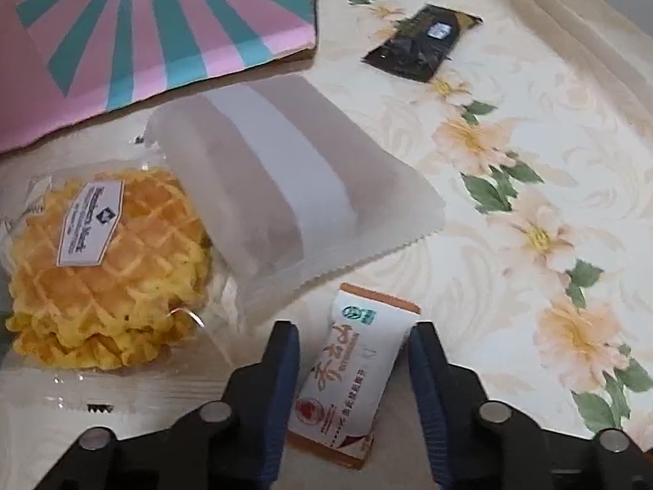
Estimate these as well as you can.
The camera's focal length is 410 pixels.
From the viewpoint of the camera, is the box at (93, 16) to the right or left of the pale packet at (341, 394)? Return JSON. -> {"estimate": "left"}
With the gripper camera view in mind, would the pale packet at (341, 394) be narrower than 1.3 inches? Return JSON. -> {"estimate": true}
To get to the pale packet at (341, 394), does the box at (93, 16) need to travel up or down in the frame? Return JSON. -> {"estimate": "down"}
